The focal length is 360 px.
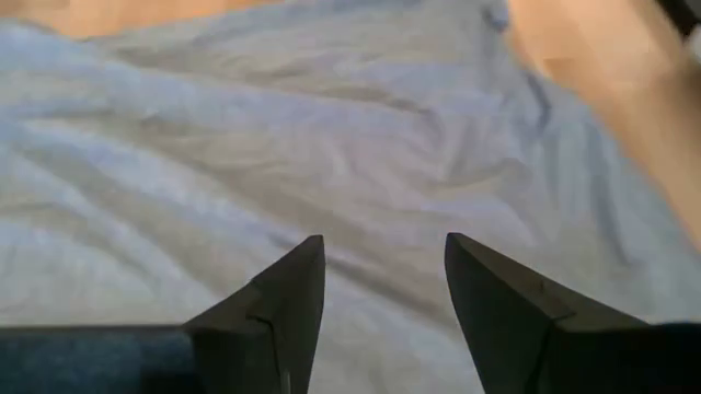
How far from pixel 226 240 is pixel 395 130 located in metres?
0.147

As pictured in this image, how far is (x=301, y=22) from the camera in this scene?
325 mm

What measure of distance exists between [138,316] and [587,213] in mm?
301

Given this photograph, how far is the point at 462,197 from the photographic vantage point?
0.822 ft

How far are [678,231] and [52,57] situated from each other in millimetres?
503

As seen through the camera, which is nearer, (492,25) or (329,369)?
(329,369)

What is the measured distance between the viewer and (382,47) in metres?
0.314

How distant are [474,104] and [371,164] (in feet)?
0.344

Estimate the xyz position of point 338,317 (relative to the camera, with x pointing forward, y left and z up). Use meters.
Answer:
(0.211, 0.006, -0.073)

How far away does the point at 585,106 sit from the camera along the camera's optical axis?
0.967 feet

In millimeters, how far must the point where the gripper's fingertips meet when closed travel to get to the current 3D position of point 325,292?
118

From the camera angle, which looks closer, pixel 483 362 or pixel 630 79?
pixel 483 362

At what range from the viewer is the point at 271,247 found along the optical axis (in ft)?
0.750

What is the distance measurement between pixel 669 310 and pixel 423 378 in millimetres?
164

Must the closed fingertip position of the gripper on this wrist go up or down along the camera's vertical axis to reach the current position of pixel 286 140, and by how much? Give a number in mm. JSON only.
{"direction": "up", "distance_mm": 60}

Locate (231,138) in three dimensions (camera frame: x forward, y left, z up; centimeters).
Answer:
(26.5, 8.7, 4.3)

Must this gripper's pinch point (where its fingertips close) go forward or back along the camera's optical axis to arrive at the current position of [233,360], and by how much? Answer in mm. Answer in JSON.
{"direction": "back", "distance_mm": 65}

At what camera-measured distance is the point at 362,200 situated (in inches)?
9.70

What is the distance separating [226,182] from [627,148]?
30.8 cm

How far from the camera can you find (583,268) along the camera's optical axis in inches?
9.10

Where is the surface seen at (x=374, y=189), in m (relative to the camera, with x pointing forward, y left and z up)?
(0.250, -0.018, 0.004)

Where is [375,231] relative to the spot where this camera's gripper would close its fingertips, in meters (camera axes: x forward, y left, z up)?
(0.127, -0.007, -0.005)

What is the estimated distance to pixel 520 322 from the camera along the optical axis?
6.7 centimetres

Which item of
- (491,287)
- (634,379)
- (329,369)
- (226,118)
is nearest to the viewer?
(634,379)

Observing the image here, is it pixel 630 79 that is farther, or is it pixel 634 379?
pixel 630 79

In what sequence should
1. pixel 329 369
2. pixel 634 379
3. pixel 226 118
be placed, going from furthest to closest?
pixel 226 118
pixel 329 369
pixel 634 379

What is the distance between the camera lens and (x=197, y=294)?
214 millimetres
